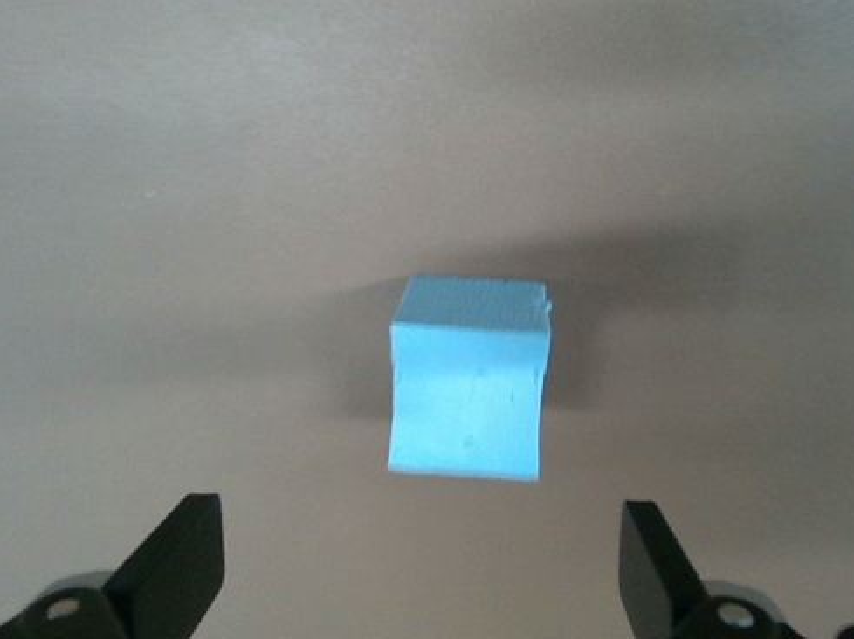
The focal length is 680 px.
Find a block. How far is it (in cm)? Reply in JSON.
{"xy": [468, 397], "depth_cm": 24.9}
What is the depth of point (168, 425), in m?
0.327
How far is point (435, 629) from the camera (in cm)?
35.5
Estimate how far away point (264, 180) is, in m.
0.287
